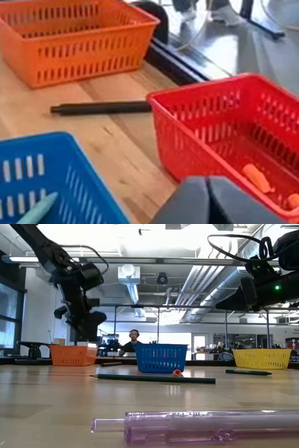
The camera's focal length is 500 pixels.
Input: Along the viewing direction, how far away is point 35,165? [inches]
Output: 12.1 inches
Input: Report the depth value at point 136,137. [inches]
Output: 16.7 inches
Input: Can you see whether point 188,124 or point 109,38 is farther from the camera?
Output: point 109,38
